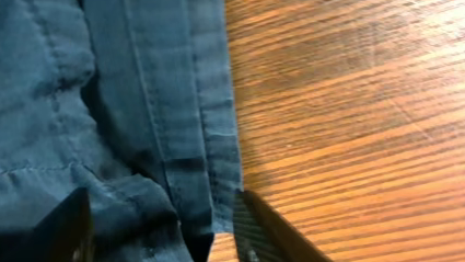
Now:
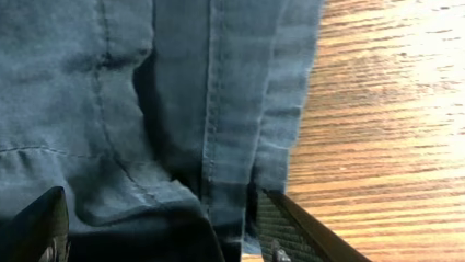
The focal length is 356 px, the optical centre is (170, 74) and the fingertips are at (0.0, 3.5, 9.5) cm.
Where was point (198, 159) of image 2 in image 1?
[156, 156]
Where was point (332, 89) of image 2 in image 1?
[258, 79]
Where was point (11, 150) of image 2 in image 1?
[2, 173]
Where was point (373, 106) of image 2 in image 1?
[297, 88]
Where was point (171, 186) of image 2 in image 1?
[135, 179]
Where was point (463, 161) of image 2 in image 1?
[388, 124]
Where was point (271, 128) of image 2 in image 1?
[212, 120]
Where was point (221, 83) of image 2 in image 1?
[155, 89]
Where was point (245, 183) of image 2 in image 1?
[204, 171]
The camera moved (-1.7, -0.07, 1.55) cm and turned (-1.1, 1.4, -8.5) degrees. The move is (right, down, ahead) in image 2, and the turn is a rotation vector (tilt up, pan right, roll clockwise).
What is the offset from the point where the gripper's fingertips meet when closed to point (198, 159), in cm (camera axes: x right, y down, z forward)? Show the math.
Match in image 1: (156, 156)
Lens distortion: small
Without the rotation = (156, 156) rotated by (1.1, -1.4, 8.5) degrees = (136, 145)
Disparity in x = 136 - 198 = -62 px
Pixels from centre = 136 - 170 = -34 px
Depth = (focal length × move right - pixels from centre × move ahead) / disparity = (356 × (-1.7) - (-34) × 1.55) / (-62) = (-605.2 - (-52.7)) / (-62) = -552.5 / (-62) = 8.9 cm
Right of the camera = (x - centre x) × depth / focal length = (198 - 170) × 8.9 / 356 = 0.7 cm
Down from the camera = (y - centre y) × depth / focal length = (159 - 74) × 8.9 / 356 = 2.1 cm
From the fingertips = (right, down, depth) - fingertips = (0.7, 2.1, 8.9) - (0.0, 3.5, 9.5) = (0.7, -1.4, -0.6) cm
Is that point where the fingertips would close? maybe
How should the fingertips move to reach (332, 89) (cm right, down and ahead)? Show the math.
Match in image 1: (258, 79)
Lens distortion: small
Without the rotation = (258, 79) rotated by (1.1, -1.4, 8.5) degrees = (248, 84)
Disparity in x = 248 - 332 = -84 px
Pixels from centre = 248 - 170 = 78 px
Depth = (focal length × move right - pixels from centre × move ahead) / disparity = (356 × (-1.7) - 78 × 1.55) / (-84) = (-605.2 - 120.9) / (-84) = -726.1 / (-84) = 8.6 cm
Right of the camera = (x - centre x) × depth / focal length = (332 - 170) × 8.6 / 356 = 3.9 cm
Down from the camera = (y - centre y) × depth / focal length = (89 - 74) × 8.6 / 356 = 0.4 cm
From the fingertips = (right, down, depth) - fingertips = (3.9, 0.4, 8.6) - (0.0, 3.5, 9.5) = (3.9, -3.1, -0.9) cm
Is that point where the fingertips would close? no
